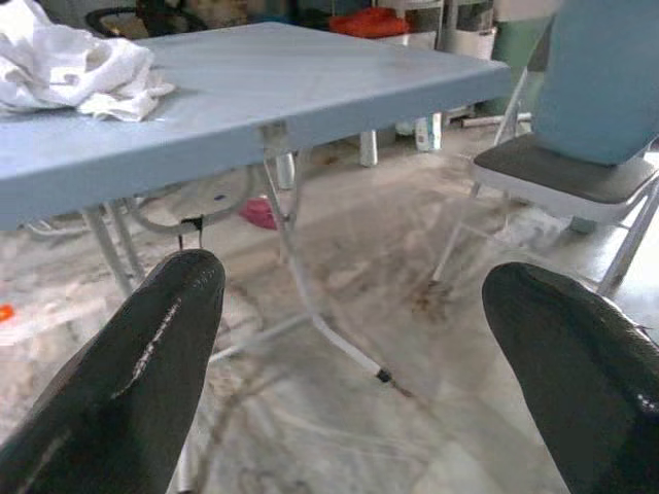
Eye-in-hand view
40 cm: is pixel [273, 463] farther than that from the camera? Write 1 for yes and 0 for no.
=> 1
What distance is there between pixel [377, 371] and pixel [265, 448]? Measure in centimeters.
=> 30.5 cm
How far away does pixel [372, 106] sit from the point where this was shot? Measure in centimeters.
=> 48.5 cm
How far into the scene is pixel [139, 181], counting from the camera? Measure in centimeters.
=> 36.9 cm
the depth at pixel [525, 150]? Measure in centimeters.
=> 107.8 cm
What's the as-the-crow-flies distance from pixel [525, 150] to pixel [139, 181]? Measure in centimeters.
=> 99.2 cm
